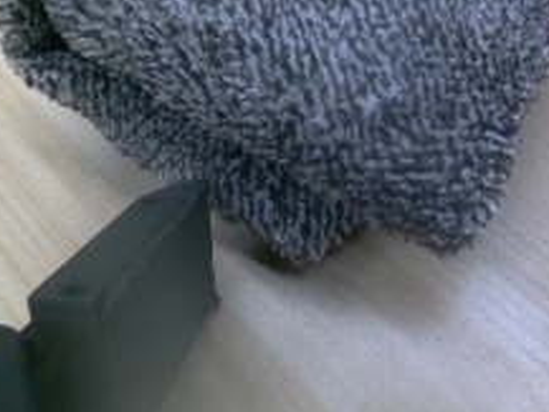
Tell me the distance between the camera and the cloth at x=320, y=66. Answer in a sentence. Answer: It's roughly 3.1 in from the lens.
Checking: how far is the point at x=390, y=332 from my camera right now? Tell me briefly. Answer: About 3.9 in from the camera.
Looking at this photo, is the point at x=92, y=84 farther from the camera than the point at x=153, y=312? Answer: Yes
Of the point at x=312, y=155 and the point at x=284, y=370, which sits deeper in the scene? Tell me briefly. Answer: The point at x=284, y=370, I'd say.
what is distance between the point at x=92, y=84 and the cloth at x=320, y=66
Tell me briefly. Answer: Looks like 1.6 in.
